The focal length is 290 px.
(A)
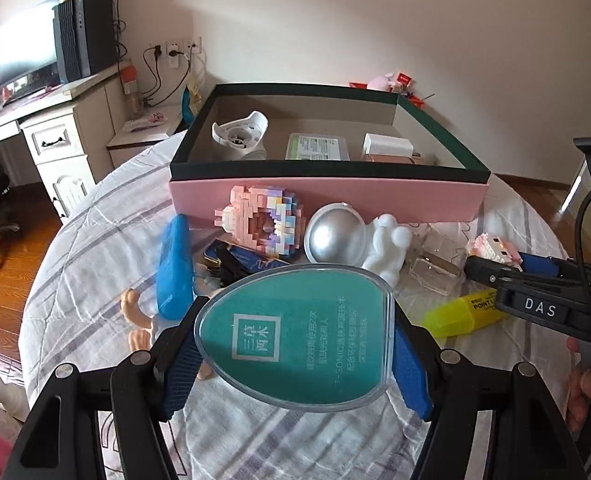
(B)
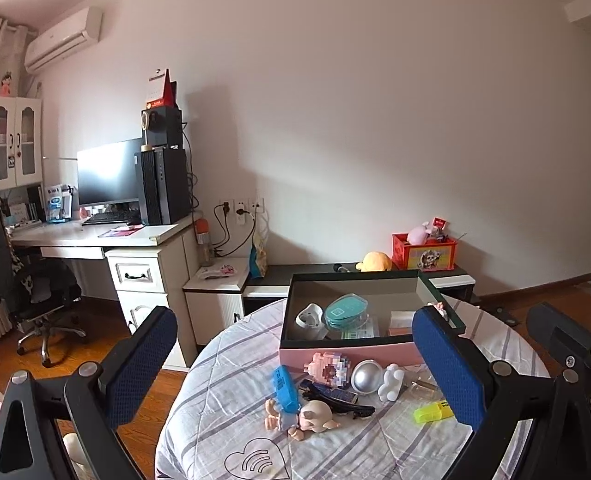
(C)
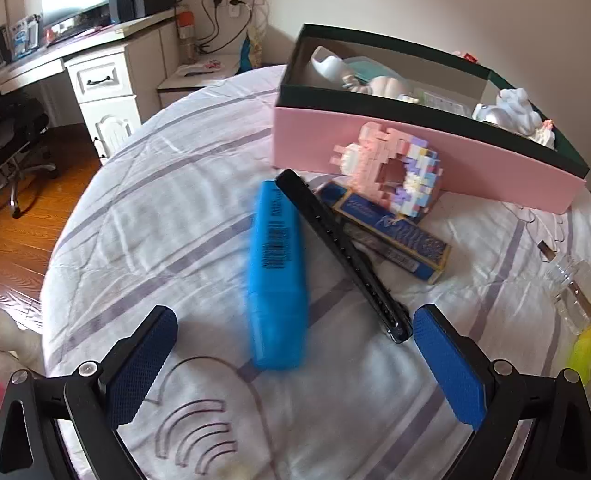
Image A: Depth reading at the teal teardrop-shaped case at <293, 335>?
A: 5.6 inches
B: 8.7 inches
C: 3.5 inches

C

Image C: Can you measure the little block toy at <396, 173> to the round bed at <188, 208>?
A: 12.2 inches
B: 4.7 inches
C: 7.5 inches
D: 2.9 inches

B

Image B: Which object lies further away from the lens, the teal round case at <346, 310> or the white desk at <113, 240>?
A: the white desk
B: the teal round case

A

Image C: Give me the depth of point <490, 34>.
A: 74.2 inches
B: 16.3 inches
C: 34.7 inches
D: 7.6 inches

C

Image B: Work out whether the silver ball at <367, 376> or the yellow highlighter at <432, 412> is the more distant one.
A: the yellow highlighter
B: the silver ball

B

